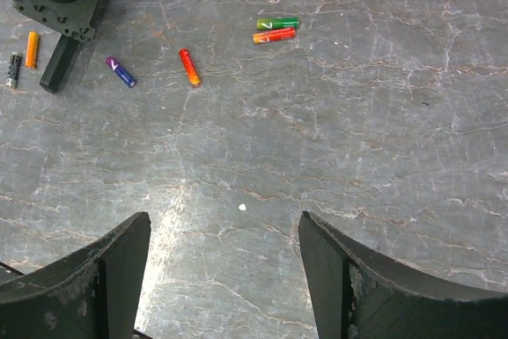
Q: Which is nearer the fingertip pads, the orange battery seen at (33,37) or the green battery seen at (263,24)?
A: The green battery
Q: Tell me whether the jaws would still fall short of the orange-red battery seen at (279,33) once pushed 0.14 m along their axis. Yes or no?
A: Yes
Q: How should I move, left or right, to get my gripper in line with the orange-red battery seen at (279,33)?
A: Right
